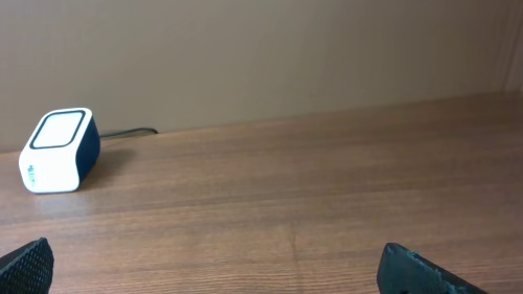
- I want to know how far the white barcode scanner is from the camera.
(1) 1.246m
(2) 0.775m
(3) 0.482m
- 3
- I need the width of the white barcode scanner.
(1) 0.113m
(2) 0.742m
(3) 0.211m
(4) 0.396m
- 1
